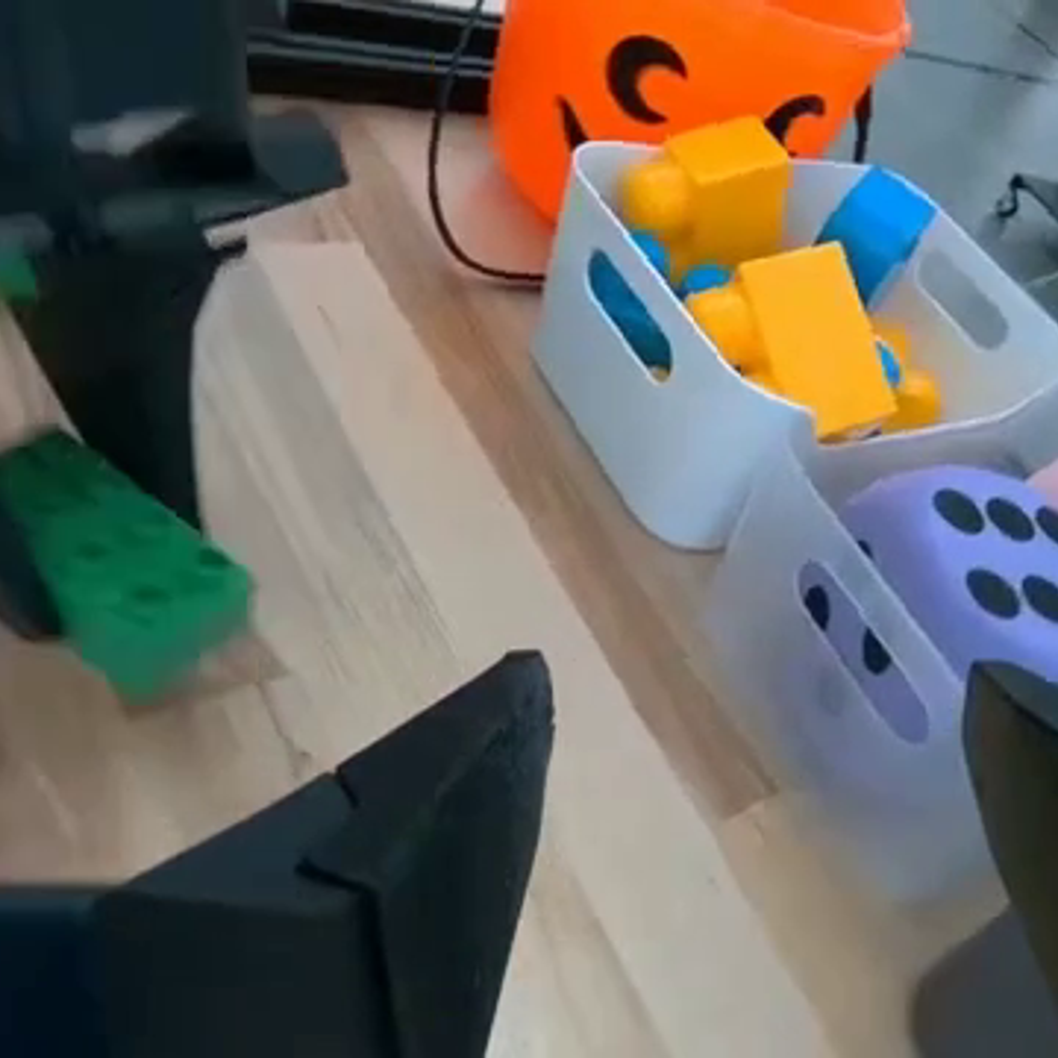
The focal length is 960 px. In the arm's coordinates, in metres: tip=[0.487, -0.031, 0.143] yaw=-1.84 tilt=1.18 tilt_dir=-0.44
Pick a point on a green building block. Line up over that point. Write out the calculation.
Green building block: at (151, 592)
Where the gripper would land: below the picture
Offset right in the picture: about -0.090 m
Offset up in the picture: about 0.070 m
Picture right, in the arm's axes = (cos(yaw), sin(yaw)) = (cos(-1.84), sin(-1.84)) = (-0.266, -0.964)
Picture up, in the arm's axes = (-sin(yaw), cos(yaw)) = (0.964, -0.266)
Move = offset right * picture right + offset up * picture up = -0.090 * (-0.266, -0.964) + 0.070 * (0.964, -0.266) = (0.091, 0.068) m
Target = tip + move = (0.487, -0.031) + (0.091, 0.068) = (0.578, 0.037) m
Distance to move = sqrt(0.091^2 + 0.068^2) = 0.114 m
Lined up already (within 0.02 m)? 0.114 >= 0.02, so no
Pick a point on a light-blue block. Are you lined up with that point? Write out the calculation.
Light-blue block: at (877, 224)
Where the gripper would land: below the picture
Offset right in the picture: about 0.100 m
Offset up in the picture: about 0.291 m
Picture right, in the arm's axes = (cos(yaw), sin(yaw)) = (cos(-1.84), sin(-1.84)) = (-0.266, -0.964)
Picture up, in the arm's axes = (-sin(yaw), cos(yaw)) = (0.964, -0.266)
Move = offset right * picture right + offset up * picture up = 0.100 * (-0.266, -0.964) + 0.291 * (0.964, -0.266) = (0.254, -0.174) m
Target = tip + move = (0.487, -0.031) + (0.254, -0.174) = (0.741, -0.205) m
Distance to move = sqrt(0.254^2 + (-0.174)^2) = 0.308 m
Lined up (within 0.02 m)? 0.308 >= 0.02, so no
